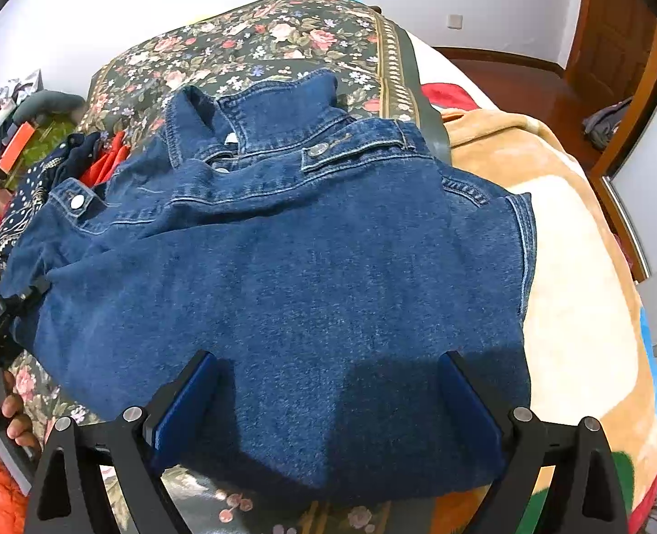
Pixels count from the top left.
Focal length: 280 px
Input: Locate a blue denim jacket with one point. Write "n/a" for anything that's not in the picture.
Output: (297, 270)
